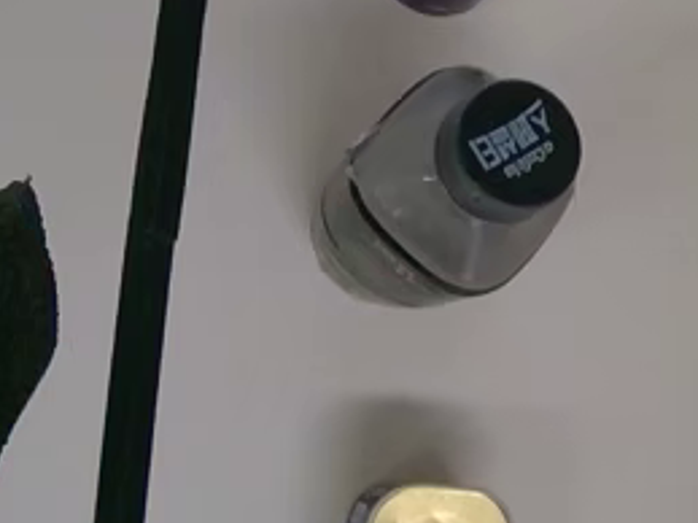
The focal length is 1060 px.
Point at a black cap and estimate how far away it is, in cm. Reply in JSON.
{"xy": [521, 149], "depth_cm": 30.3}
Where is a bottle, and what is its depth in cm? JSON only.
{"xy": [448, 195], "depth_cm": 31.8}
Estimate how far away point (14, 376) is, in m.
0.10
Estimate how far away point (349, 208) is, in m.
0.36
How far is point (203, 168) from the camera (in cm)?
43.5
